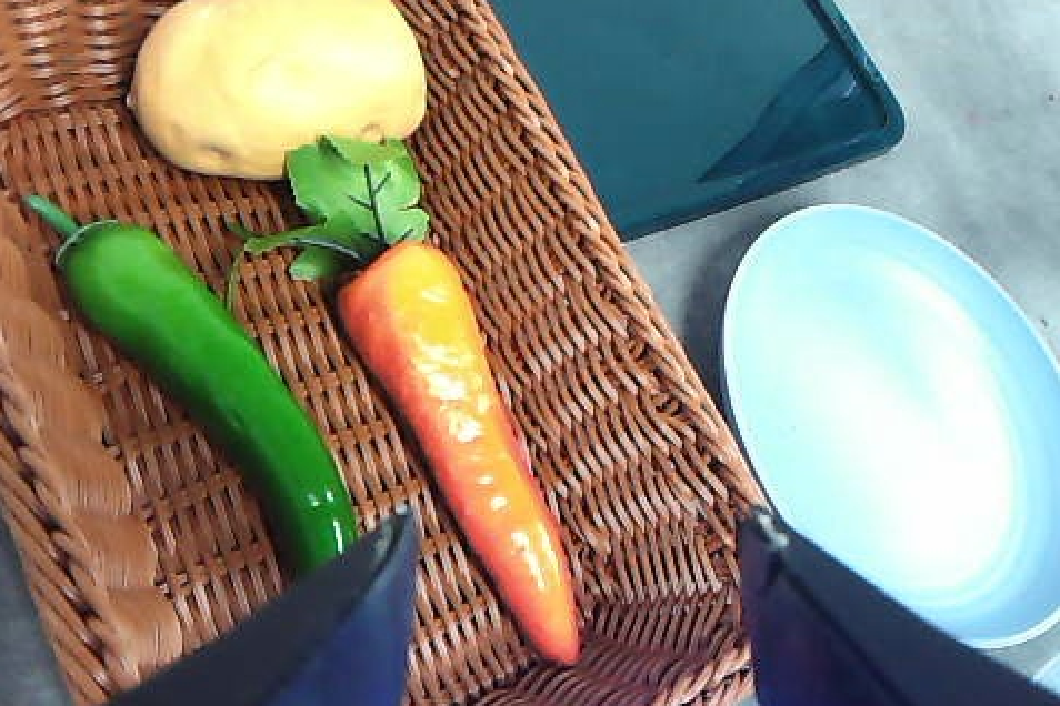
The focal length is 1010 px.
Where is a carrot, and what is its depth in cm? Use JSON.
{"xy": [456, 438], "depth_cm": 30.7}
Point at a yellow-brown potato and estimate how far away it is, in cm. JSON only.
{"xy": [278, 72], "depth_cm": 30.3}
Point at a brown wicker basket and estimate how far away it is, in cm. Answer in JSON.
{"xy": [610, 362], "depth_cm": 33.6}
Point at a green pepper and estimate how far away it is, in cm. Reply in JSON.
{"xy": [212, 371], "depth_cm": 28.2}
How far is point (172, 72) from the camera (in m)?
0.299
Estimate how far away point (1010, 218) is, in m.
0.559
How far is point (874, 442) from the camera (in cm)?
43.5
